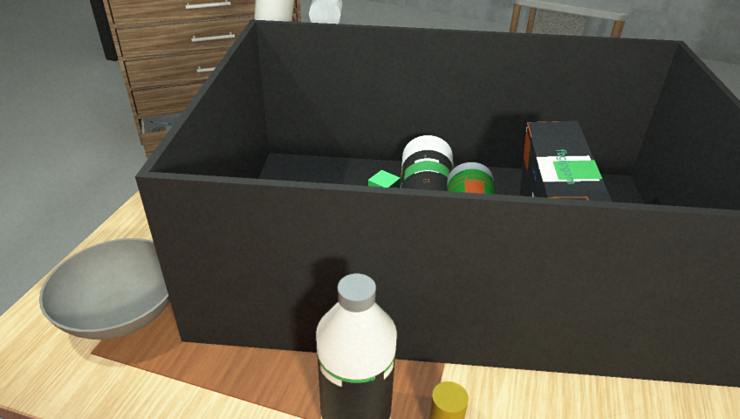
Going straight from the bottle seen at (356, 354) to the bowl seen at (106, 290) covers 37.9 cm.
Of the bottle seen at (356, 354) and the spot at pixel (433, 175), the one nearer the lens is the bottle seen at (356, 354).
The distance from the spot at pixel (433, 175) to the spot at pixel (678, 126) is 33.2 cm.
